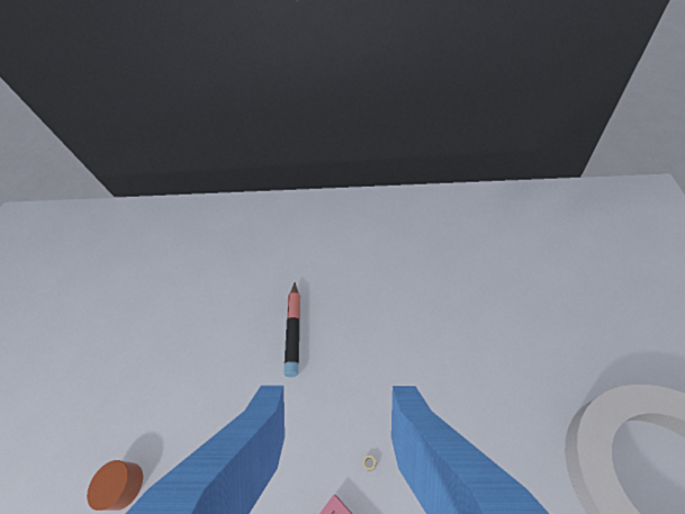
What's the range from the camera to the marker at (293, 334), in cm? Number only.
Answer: 32.5
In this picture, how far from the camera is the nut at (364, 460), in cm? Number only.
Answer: 25.8
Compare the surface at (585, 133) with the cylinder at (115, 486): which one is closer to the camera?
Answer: cylinder at (115, 486)
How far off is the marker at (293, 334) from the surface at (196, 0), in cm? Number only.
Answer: 48.6
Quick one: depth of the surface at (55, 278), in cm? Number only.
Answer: 45.2
